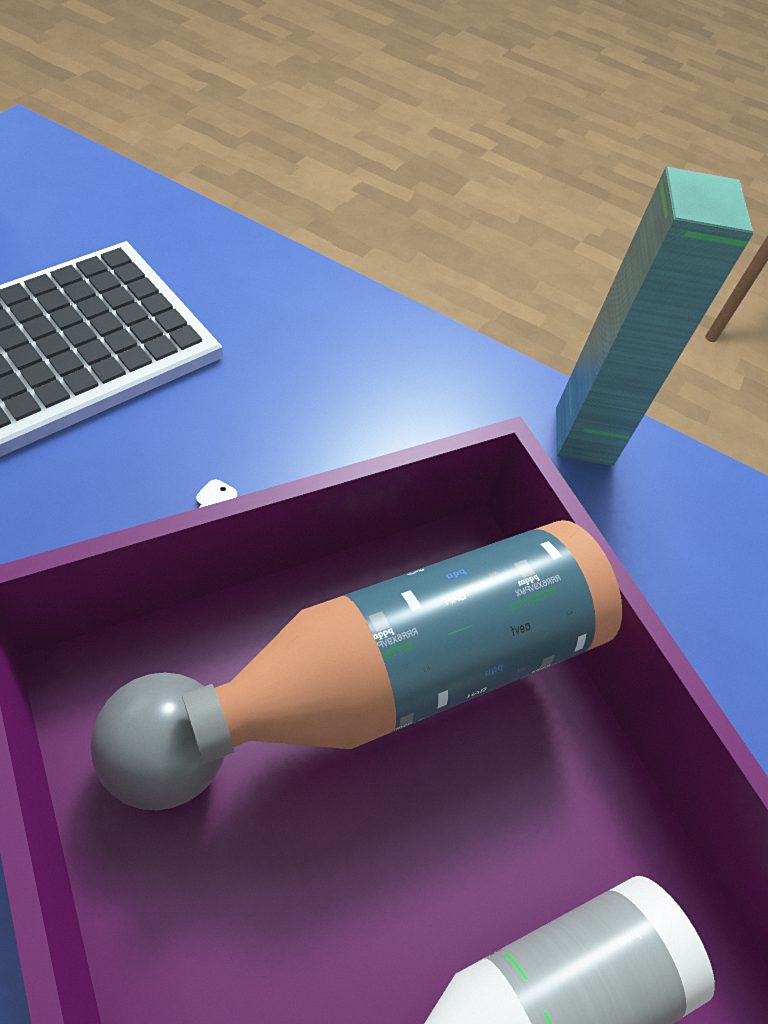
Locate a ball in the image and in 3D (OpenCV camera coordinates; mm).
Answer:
(150, 744), at (-99, 99, 329)

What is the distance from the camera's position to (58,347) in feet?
1.660

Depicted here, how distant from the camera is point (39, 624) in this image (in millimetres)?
387

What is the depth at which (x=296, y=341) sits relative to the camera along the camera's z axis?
0.559 m

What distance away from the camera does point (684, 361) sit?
5.766 feet

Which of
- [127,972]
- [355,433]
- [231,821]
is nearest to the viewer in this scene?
[127,972]

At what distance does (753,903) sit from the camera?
359 mm

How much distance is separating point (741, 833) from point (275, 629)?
0.249 m

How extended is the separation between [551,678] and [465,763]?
71 millimetres

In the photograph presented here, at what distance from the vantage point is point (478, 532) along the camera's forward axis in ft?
1.580

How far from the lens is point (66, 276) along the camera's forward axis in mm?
544

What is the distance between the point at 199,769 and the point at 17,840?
2.97 inches

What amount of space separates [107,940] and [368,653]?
0.173 m

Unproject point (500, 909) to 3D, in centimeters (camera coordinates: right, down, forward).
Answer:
(5.5, 18.6, 36.3)

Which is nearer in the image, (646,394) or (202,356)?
(646,394)

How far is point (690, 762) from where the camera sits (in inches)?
14.67

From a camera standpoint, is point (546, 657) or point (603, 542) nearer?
point (546, 657)

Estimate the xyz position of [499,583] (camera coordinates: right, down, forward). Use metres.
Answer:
(0.051, 0.032, 0.343)
